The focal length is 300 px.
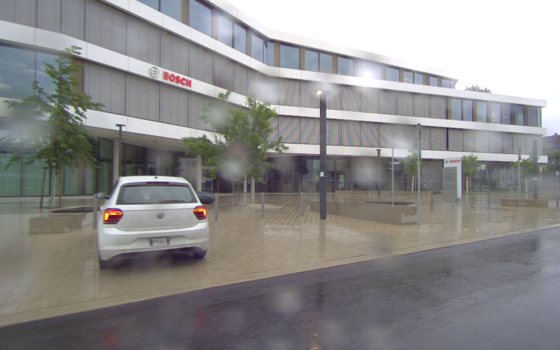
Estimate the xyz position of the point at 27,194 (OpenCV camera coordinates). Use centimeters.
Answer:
(-1598, 118, 1929)

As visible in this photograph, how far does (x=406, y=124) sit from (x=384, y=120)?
3.46 meters

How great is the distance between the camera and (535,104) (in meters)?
48.0

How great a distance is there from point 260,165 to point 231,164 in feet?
6.00

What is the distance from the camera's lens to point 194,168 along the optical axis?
1353 inches

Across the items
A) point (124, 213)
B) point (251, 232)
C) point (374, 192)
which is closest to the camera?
point (124, 213)

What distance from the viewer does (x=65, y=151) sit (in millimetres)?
13646

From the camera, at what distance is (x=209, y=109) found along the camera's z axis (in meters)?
16.4

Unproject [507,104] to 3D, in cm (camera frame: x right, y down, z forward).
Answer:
(3457, -1022, 4642)

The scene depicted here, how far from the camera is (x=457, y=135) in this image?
43.2 meters

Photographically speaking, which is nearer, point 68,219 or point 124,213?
point 124,213

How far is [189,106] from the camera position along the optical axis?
26721mm

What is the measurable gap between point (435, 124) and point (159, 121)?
35.8 metres

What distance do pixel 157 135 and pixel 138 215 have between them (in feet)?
71.2

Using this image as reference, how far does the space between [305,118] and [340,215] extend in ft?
83.9

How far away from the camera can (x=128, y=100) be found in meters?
22.4

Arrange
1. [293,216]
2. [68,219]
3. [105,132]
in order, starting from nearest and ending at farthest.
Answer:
[68,219] < [293,216] < [105,132]

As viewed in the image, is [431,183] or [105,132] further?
[431,183]

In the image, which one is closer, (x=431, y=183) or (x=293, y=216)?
(x=293, y=216)

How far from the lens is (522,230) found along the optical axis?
8631 mm

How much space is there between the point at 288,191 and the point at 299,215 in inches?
959

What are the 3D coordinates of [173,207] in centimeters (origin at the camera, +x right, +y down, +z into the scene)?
(-168, 50, 484)

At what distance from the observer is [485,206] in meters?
17.5
